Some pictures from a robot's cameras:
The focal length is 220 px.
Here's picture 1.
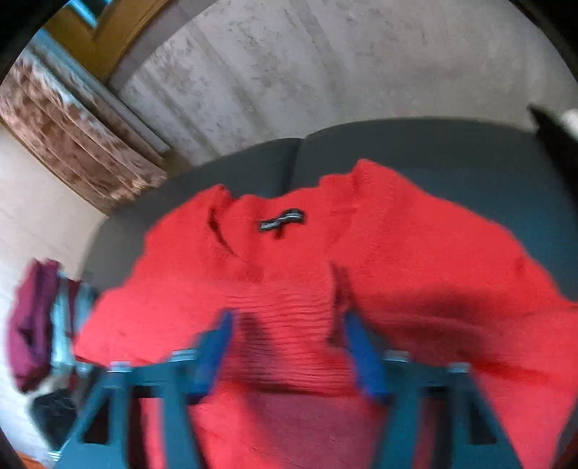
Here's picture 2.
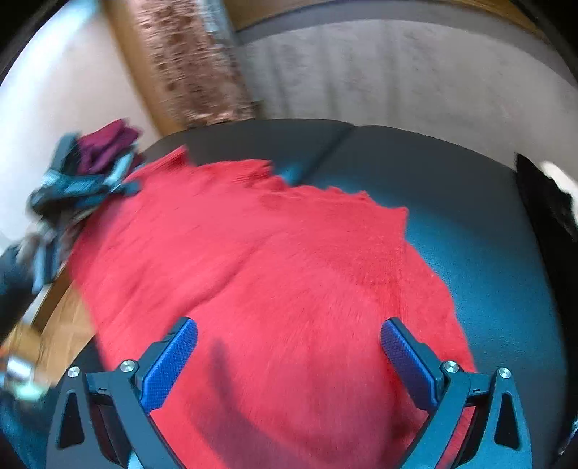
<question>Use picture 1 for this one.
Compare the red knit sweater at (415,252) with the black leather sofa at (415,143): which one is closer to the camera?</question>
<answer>The red knit sweater</answer>
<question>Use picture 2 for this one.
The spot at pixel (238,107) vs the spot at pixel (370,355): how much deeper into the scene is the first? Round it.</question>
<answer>0.42 m</answer>
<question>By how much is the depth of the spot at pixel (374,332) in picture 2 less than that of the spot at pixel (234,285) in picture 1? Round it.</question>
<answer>0.03 m</answer>
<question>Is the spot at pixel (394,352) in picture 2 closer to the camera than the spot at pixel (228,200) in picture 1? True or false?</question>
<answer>True</answer>
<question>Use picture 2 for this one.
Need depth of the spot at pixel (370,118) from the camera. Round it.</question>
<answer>0.46 m</answer>
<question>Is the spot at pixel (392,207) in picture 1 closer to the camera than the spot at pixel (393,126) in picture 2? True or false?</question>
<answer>True</answer>
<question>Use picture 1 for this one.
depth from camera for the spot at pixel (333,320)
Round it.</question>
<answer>0.11 m</answer>
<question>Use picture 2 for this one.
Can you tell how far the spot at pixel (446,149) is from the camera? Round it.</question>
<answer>0.26 m</answer>
